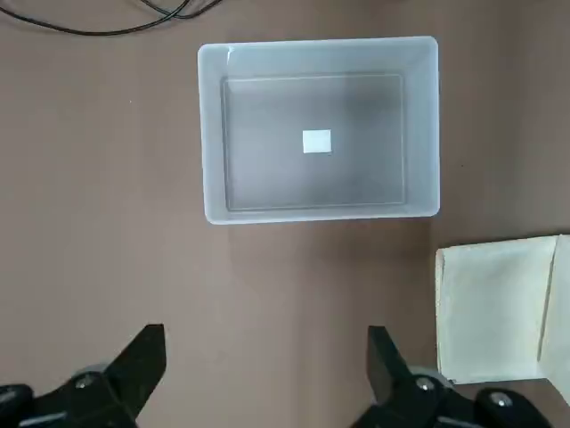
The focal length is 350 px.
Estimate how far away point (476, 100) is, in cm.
55.7
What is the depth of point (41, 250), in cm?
57.3
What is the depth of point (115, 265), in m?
0.575
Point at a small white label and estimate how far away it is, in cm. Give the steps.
Location: (317, 138)
Opposite edges: (303, 141), (329, 141)
Span in pixels = 329 - 303 = 26 px
Physical span ≈ 4.4 cm
Distance from the camera = focal length * physical span / span in pixels = 350 * 4.4 / 26 = 59.2 cm
